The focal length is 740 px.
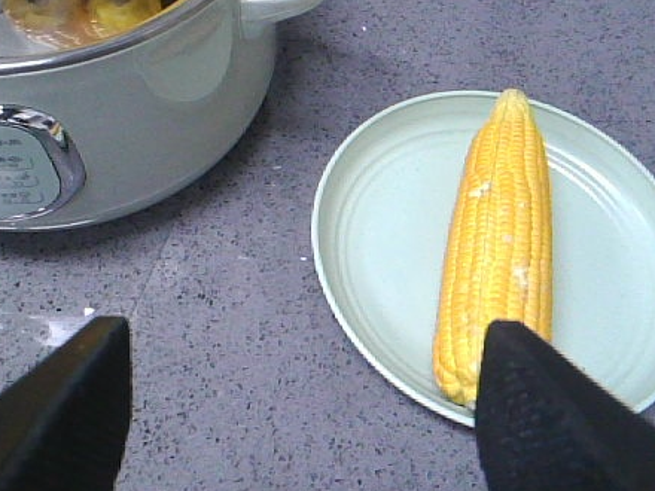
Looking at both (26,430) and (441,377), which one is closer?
(26,430)

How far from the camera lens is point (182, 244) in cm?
39.4

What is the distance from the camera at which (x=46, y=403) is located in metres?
0.089

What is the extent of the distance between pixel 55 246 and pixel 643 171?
32.0 cm

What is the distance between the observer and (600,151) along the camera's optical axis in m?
0.420

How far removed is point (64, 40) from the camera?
415mm

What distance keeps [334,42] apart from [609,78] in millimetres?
182

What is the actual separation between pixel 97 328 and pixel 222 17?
0.229 meters

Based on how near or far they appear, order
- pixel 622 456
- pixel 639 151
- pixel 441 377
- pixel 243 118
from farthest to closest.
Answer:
pixel 639 151, pixel 243 118, pixel 441 377, pixel 622 456

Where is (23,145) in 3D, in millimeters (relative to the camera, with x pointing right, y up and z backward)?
(-123, 41, -295)

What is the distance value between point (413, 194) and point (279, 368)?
0.123 meters

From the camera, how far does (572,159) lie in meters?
0.422

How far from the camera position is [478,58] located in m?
0.483

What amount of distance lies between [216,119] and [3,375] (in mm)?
157

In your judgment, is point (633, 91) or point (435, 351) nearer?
point (435, 351)

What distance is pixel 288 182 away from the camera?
0.420 meters

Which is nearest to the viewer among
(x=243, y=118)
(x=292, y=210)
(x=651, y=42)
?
(x=243, y=118)

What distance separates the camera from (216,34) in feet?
1.034

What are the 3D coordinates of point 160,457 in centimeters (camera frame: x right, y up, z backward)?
(-7.6, -9.6, -34.2)

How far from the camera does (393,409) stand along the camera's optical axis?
0.362m

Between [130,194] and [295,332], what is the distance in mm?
107

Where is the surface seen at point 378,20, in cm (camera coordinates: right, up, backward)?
(3.5, 15.3, -49.3)

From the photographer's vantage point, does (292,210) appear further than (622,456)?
Yes
